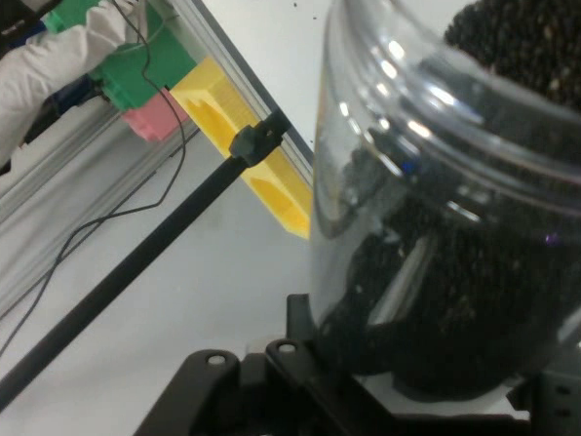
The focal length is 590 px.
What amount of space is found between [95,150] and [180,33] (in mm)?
826

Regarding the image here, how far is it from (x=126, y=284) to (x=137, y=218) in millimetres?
1301

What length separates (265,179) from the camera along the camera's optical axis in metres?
0.80

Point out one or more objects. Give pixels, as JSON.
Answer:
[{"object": "clear jar", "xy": [453, 195]}]

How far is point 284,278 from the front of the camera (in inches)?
44.90

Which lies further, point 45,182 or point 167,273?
point 45,182

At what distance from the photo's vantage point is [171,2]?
25.97 inches

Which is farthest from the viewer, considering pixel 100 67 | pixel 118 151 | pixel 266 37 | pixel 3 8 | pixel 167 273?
pixel 118 151

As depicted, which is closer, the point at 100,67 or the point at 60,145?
the point at 100,67

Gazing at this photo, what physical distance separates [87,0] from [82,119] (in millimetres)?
1050

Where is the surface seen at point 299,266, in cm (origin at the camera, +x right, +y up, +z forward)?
(1.8, -9.4, 113.5)

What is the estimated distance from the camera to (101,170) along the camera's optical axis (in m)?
2.27

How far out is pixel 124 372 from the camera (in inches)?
49.57

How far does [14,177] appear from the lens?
277.5 centimetres

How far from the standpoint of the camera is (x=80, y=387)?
4.338 ft

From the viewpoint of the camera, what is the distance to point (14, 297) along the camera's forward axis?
1952mm

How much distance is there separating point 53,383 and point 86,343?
0.370 ft

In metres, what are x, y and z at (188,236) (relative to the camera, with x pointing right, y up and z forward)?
(-0.258, -0.047, 1.496)
